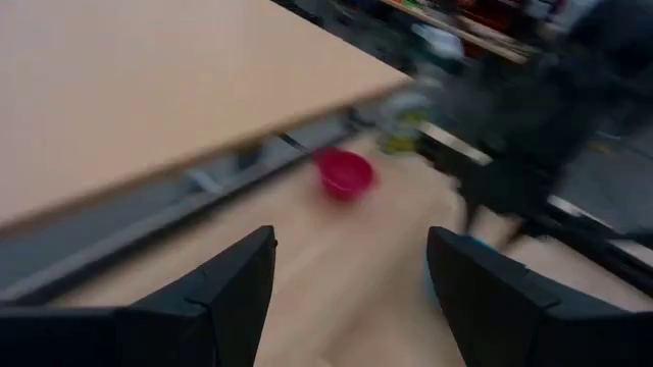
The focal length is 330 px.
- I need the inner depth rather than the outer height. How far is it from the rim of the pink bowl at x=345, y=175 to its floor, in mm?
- approximately 37 mm
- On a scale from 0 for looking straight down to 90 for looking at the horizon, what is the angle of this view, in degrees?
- approximately 50 degrees
